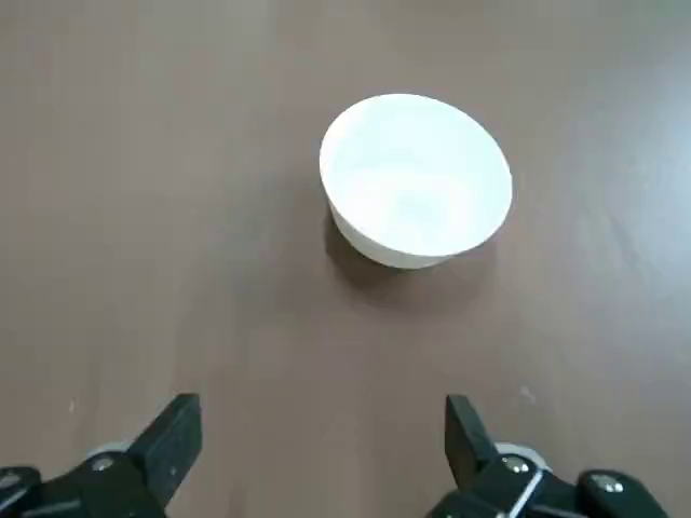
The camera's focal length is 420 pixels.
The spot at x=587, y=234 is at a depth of 307 mm.
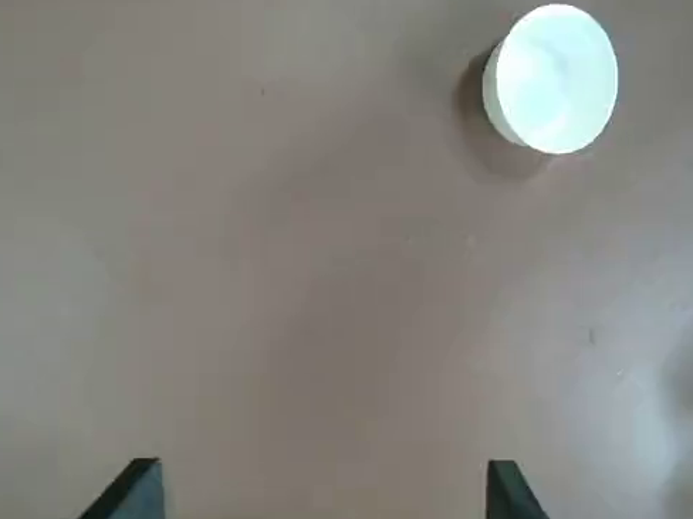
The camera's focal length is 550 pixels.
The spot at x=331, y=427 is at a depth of 492 mm.
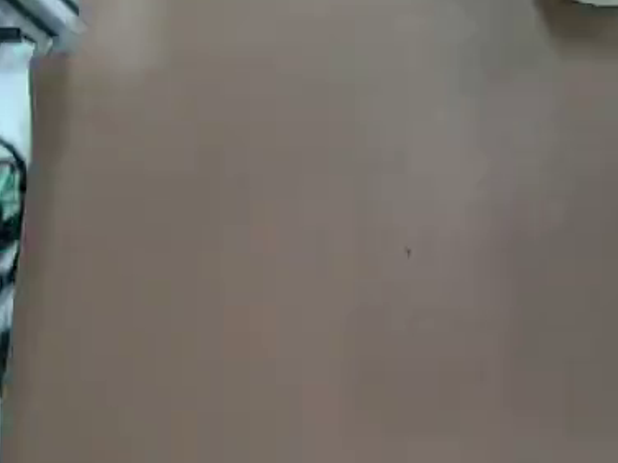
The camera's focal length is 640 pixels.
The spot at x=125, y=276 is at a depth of 460 mm.
